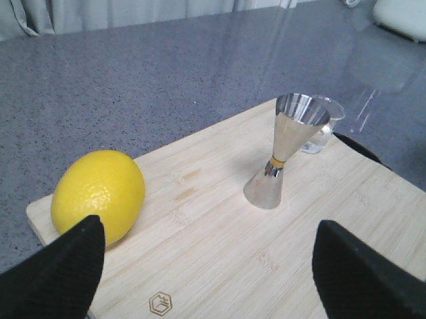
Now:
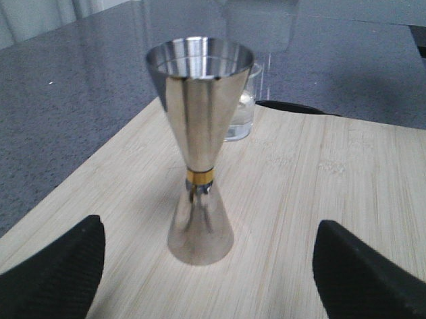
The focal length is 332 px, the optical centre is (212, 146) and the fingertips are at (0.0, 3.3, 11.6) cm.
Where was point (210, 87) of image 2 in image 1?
[299, 126]
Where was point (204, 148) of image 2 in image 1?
[285, 149]
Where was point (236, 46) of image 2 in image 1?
[324, 109]
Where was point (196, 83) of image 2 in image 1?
[293, 122]
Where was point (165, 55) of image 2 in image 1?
[287, 98]
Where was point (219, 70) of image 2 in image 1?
[309, 118]
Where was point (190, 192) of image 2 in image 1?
[268, 168]
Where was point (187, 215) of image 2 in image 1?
[261, 179]
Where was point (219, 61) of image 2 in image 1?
[312, 112]
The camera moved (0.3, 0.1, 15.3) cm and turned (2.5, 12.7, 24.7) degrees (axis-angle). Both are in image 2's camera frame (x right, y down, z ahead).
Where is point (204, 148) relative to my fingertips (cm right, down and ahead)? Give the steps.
Same point in image 1: (285, 149)
Lens distortion: small
Corrected for the turn = (285, 149) rotated by (-2.5, -12.7, -24.7) degrees = (210, 148)
Disparity in x = 210 − 204 = 6 px, too small to triangulate
Depth by eye ≈ 15.3 cm
Right of the camera = (x − centre x) × depth ÷ focal length = (204 − 212) × 15.3 ÷ 332 = -0.4 cm
Down from the camera = (y − centre y) × depth ÷ focal length = (148 − 146) × 15.3 ÷ 332 = 0.1 cm
Offset = (right, down, depth) − fingertips = (-0.4, 0.1, 15.3) − (0.0, 3.3, 11.6) = (-0.4, -3.2, 3.7) cm
Between the fingers? no
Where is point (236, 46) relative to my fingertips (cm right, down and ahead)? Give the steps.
Same point in image 1: (324, 109)
Lens distortion: small
Corrected for the turn = (324, 109) rotated by (-2.5, -12.7, -24.7) degrees = (227, 98)
Disparity in y = 98 − 46 = 52 px
Pixels from centre = 98 − 146 = -48 px
Depth = (focal length × move down − pixels from centre × move ahead) ÷ disparity = (332 × 0.1 − (-48) × 15.3) ÷ 52 = (33.2 − (-734.4)) ÷ 52 = 767.6 ÷ 52 = 14.8 cm
Right of the camera = (x − centre x) × depth ÷ focal length = (236 − 212) × 14.8 ÷ 332 = 1.1 cm
Down from the camera = (y − centre y) × depth ÷ focal length = (46 − 146) × 14.8 ÷ 332 = -4.5 cm
Offset = (right, down, depth) − fingertips = (1.1, -4.5, 14.8) − (0.0, 3.3, 11.6) = (1.1, -7.8, 3.2) cm
Between the fingers? no
